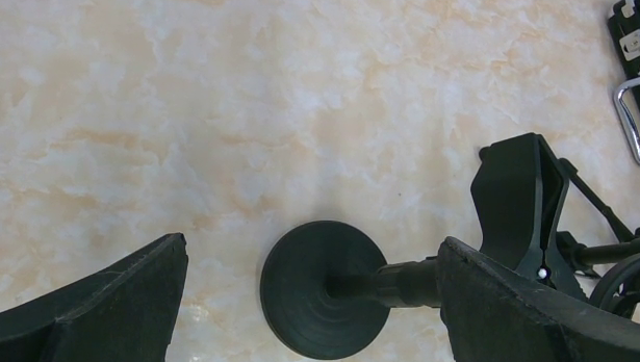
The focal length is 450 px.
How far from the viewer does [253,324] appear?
34.2cm

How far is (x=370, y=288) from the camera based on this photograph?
27.7cm

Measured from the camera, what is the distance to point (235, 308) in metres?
0.341

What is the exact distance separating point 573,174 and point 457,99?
0.142m

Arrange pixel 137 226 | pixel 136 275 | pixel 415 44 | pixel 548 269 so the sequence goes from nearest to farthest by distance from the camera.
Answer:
pixel 136 275 → pixel 548 269 → pixel 137 226 → pixel 415 44

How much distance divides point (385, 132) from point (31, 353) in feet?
1.236

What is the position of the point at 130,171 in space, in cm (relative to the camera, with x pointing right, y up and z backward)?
(-14.5, 0.8, -33.9)

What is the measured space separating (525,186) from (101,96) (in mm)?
312

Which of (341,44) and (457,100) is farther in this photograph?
(457,100)

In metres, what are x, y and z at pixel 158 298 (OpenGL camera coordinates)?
(-0.045, -0.032, -0.122)

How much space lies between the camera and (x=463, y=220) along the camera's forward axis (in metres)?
0.427

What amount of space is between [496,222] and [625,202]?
424 millimetres

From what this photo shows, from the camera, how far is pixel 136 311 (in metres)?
0.106

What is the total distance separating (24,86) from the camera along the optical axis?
1.077ft

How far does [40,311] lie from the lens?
8.2 cm

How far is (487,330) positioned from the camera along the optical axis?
0.105 m

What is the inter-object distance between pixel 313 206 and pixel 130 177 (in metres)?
0.148

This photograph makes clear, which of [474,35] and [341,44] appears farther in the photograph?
[474,35]

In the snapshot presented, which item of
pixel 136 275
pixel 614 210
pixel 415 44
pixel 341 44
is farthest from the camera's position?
pixel 614 210

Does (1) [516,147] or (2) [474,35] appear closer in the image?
(1) [516,147]

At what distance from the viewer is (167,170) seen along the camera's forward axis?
0.348m

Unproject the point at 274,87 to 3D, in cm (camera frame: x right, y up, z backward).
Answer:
(-4.1, 8.1, -39.5)

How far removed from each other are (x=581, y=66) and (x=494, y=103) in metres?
0.145
